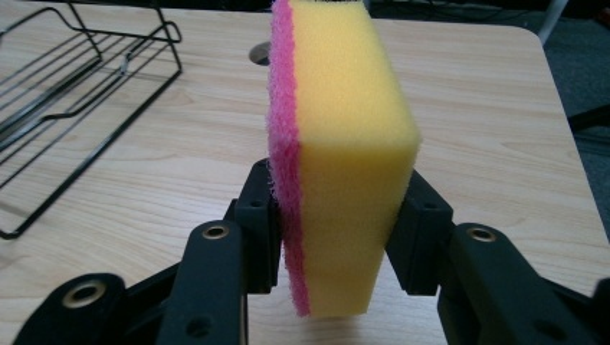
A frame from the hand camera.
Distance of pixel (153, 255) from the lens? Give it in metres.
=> Approx. 0.185 metres
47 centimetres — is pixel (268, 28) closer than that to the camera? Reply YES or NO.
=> YES
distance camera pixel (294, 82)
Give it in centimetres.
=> Approx. 5.8 centimetres
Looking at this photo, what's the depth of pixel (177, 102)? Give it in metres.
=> Approx. 0.279 metres
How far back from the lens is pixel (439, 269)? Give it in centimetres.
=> Approx. 7.4 centimetres
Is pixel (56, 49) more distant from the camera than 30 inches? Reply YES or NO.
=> NO
